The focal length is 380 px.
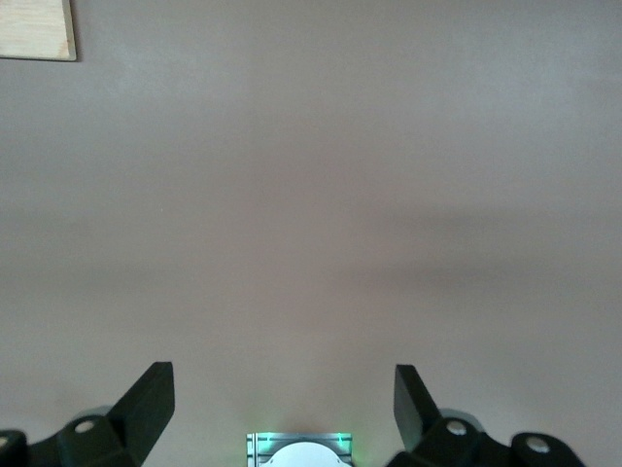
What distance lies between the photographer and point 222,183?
55.9cm

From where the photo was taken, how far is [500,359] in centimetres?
65.9

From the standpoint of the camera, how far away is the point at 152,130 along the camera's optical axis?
53.5 cm

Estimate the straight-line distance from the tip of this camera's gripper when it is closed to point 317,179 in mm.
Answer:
422

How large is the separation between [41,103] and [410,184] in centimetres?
53.9

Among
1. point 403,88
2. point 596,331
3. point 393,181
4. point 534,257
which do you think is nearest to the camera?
point 403,88

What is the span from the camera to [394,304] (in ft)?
2.043

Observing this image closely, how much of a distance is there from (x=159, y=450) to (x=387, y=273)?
1.754 feet

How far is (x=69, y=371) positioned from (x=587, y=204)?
89.5 centimetres

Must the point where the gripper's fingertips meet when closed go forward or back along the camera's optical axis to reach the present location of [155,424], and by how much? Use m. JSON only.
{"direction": "back", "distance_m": 0.032}

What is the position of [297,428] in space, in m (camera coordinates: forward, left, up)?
(0.688, 0.029, -0.356)

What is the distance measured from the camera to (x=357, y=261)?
60.0 cm

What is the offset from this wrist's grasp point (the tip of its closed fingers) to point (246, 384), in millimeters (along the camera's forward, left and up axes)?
(495, 107, -203)

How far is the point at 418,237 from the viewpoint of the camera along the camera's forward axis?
591 millimetres

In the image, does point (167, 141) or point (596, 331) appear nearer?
point (167, 141)

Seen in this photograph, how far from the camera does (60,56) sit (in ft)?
1.614

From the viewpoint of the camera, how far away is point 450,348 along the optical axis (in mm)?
650

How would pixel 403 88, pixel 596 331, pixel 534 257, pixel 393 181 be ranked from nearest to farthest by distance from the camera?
pixel 403 88
pixel 393 181
pixel 534 257
pixel 596 331

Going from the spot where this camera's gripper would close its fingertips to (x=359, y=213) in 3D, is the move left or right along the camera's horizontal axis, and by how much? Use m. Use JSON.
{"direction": "right", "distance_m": 0.081}

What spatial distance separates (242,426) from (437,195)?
1.745 ft

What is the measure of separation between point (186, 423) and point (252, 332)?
22.6cm

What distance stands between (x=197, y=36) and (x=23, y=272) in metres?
0.453

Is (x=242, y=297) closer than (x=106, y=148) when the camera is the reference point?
No

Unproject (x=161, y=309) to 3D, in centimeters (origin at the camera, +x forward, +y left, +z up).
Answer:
(61.3, 24.8, -12.2)

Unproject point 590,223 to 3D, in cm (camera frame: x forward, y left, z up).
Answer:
(59.3, -44.1, 1.9)

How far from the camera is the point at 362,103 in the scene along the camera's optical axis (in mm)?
533
